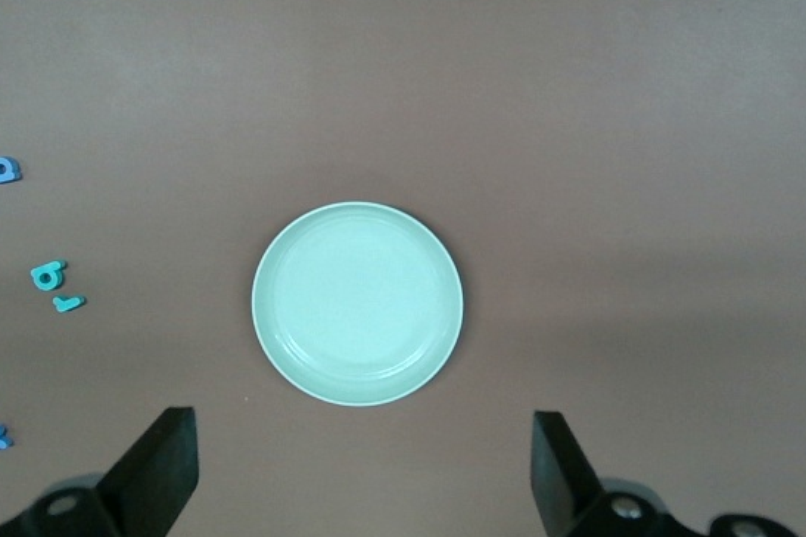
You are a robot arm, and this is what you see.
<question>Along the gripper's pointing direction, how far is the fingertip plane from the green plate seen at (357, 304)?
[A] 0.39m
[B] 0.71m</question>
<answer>A</answer>
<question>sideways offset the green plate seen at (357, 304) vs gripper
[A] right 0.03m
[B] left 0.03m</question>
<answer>B</answer>
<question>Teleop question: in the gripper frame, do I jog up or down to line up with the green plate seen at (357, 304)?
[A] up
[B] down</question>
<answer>B</answer>
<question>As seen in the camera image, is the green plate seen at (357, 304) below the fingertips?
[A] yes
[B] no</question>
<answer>B</answer>
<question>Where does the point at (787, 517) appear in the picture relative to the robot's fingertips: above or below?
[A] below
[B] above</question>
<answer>A</answer>
